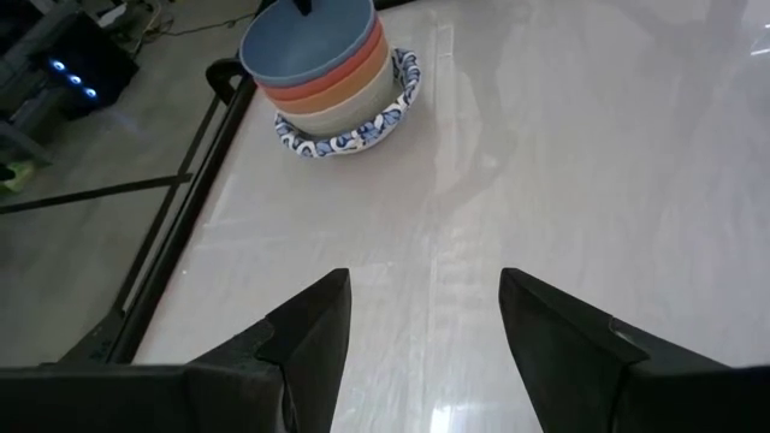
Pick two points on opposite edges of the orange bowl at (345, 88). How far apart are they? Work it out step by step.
Actual size: about 13.5 cm
Edges: (289, 112), (388, 53)
Apparent size = sqrt((388 - 289)^2 + (112 - 53)^2) = 115 px
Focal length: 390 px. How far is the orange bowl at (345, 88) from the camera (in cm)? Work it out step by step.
Distance = focal length * actual size / apparent size = 390 * 13.5 / 115 = 45.8 cm
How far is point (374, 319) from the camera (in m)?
0.374
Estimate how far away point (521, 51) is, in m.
0.550
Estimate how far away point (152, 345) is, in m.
0.435
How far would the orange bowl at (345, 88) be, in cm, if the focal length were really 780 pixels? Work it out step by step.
Distance = focal length * actual size / apparent size = 780 * 13.5 / 115 = 91.6 cm
